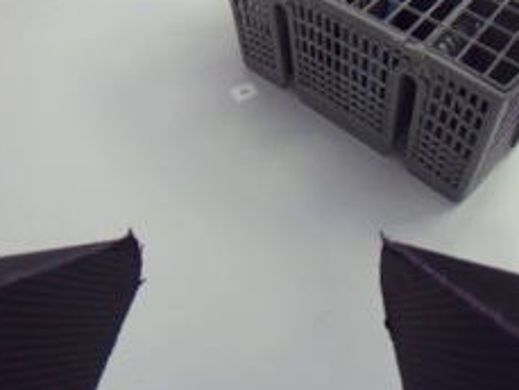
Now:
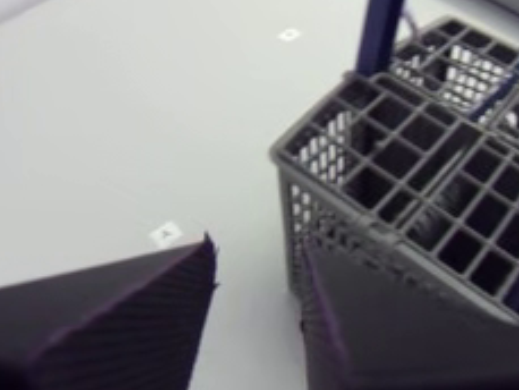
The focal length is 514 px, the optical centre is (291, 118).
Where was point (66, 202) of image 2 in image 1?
[169, 56]
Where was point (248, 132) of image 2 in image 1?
hidden
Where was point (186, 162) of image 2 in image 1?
hidden
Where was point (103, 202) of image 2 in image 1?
[199, 60]
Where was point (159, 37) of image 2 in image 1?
out of view
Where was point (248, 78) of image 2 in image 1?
out of view
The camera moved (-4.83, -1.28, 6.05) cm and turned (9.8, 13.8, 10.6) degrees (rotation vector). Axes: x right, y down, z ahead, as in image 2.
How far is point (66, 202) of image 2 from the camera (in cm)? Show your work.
Same point in image 1: (169, 56)
Lens distortion: too large to triangulate
Depth by eye ≈ 33.9 cm
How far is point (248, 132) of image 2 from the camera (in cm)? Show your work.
Same point in image 1: hidden, so can't triangulate
Depth by eye ≈ 38.7 cm
